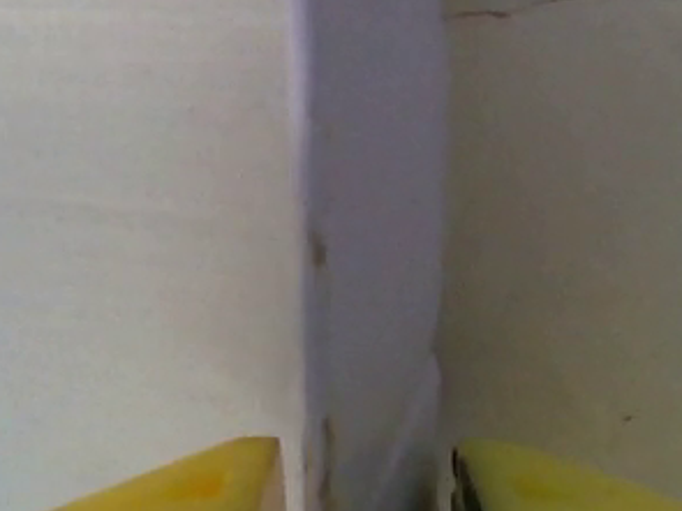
depth of the surface at (532, 135):
0.08 m
deeper object, the surface at (680, 445) vs the surface at (61, 465):
the surface at (61, 465)
camera range to the surface at (211, 507):
0.08 m
shallower of the surface at (144, 433) and the surface at (414, 463):
the surface at (414, 463)
the surface at (532, 135) to the surface at (144, 433) dist:
0.07 m
